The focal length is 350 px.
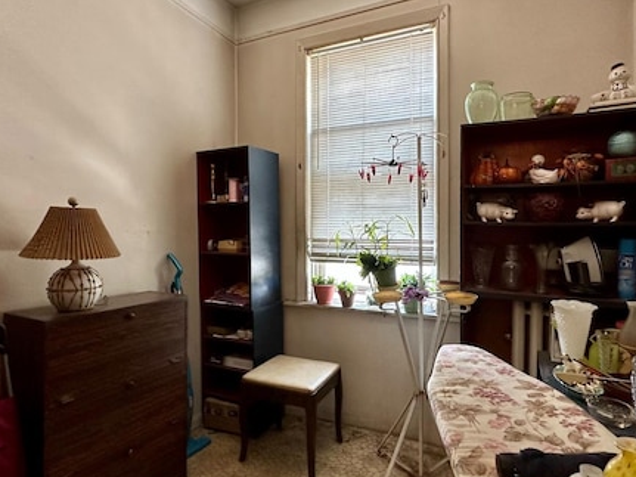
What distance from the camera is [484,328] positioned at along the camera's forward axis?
6.90 ft

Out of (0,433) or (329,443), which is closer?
(0,433)

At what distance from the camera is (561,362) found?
142 centimetres

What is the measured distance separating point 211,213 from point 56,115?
117 centimetres

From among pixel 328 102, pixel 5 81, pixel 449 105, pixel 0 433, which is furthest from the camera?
pixel 328 102

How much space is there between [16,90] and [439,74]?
2.32 m

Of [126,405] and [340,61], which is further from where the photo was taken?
[340,61]

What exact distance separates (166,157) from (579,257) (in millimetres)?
2608

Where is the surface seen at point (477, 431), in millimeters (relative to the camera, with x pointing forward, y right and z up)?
(918, 425, -511)

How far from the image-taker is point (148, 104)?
2.41 m

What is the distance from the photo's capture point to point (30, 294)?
1830mm

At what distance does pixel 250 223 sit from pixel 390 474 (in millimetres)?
1790

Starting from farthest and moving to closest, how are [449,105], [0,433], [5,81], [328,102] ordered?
[328,102], [449,105], [5,81], [0,433]

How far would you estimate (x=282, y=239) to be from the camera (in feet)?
9.41

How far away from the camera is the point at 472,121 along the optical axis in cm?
197

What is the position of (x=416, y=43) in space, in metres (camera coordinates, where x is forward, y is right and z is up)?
(2.38, 0.69, 1.34)

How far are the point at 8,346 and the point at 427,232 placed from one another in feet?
7.49

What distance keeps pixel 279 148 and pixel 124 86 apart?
1.09 m

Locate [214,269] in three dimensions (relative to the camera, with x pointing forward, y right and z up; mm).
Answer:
(2893, -809, -244)

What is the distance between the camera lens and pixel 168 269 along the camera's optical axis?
2.56m

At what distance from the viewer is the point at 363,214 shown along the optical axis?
2580 mm

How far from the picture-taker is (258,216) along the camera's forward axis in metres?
2.60
